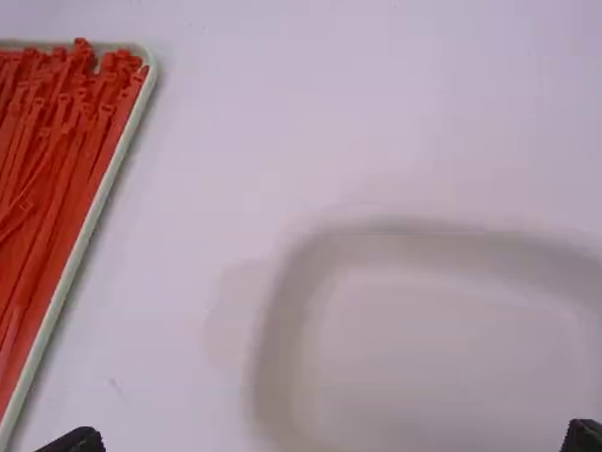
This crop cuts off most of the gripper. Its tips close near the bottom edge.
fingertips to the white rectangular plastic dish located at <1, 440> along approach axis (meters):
0.132
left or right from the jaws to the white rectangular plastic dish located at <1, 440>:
left
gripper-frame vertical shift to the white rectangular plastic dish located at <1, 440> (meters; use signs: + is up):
-0.131
